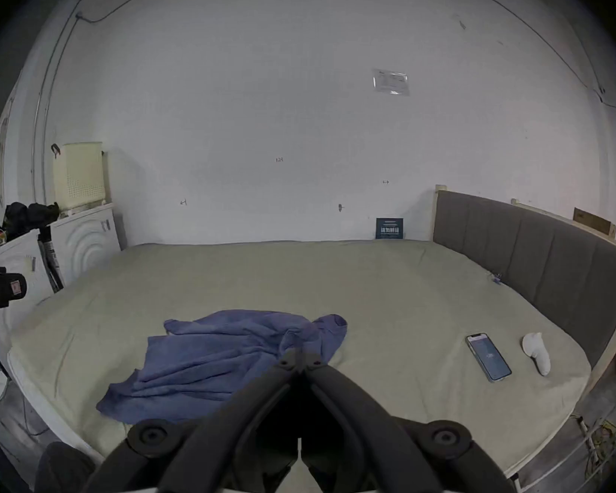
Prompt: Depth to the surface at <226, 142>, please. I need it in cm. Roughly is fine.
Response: ~109cm

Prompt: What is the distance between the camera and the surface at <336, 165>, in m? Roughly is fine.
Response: ~1.14m

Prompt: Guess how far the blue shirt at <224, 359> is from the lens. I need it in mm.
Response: ~339mm

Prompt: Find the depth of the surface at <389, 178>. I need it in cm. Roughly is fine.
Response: ~116cm

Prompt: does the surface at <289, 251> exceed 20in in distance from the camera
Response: Yes

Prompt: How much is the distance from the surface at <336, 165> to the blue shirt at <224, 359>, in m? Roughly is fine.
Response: ~1.09m

